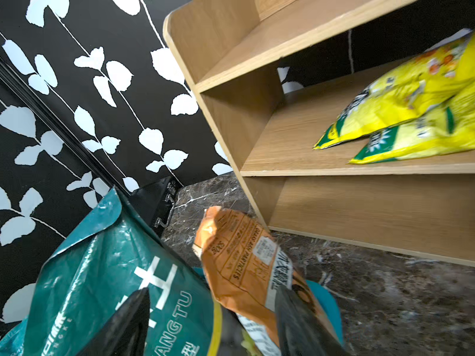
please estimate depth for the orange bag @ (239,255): about 7.1 in
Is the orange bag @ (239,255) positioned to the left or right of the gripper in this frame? right
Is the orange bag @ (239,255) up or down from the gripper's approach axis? down
